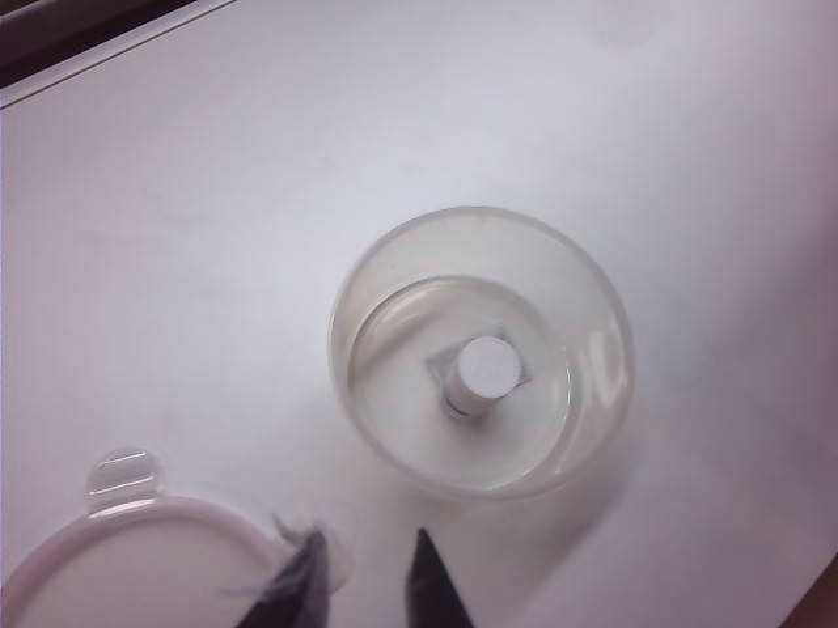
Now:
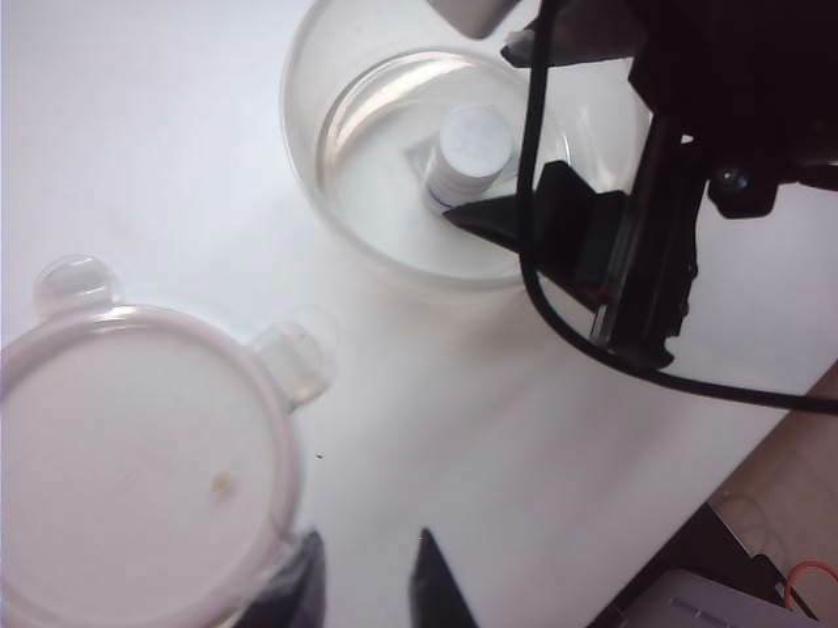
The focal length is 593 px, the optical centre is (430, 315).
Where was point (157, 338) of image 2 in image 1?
[192, 529]
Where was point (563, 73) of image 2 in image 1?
[562, 300]
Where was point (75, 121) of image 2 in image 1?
[146, 329]
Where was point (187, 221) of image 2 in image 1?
[232, 419]
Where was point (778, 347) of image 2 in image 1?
[769, 556]
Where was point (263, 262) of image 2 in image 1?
[295, 458]
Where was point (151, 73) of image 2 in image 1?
[216, 292]
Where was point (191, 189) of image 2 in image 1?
[239, 390]
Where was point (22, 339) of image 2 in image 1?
[72, 526]
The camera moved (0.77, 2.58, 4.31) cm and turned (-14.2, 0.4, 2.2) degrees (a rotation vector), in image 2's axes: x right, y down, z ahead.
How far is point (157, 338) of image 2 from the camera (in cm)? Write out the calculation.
In image 1: (192, 529)
Lens distortion: small
With the camera's turn undone = (192, 529) rotated by (14.2, -0.4, -2.2) degrees = (206, 382)
Parallax in x = 206 - 157 = 49 px
Pixels from centre = 206 - 430 = -224 px
Depth = (focal length · move right - pixels from centre · move ahead) / parallax = (593 · 0.77 - (-224) · 4.31) / 49 = (456.61 - (-965.44)) / 49 = 1422.05 / 49 = 29.0 cm
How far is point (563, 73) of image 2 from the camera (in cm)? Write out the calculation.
In image 1: (562, 300)
Lens distortion: small
With the camera's turn undone = (562, 300) rotated by (14.2, -0.4, -2.2) degrees = (559, 144)
Parallax in y = 144 - 73 = 71 px
Pixels from centre = 144 - 315 = -171 px
Depth = (focal length · move down - pixels from centre · move ahead) / parallax = (593 · 2.58 - (-171) · 4.31) / 71 = (1529.94 - (-737.01)) / 71 = 2266.95 / 71 = 31.9 cm
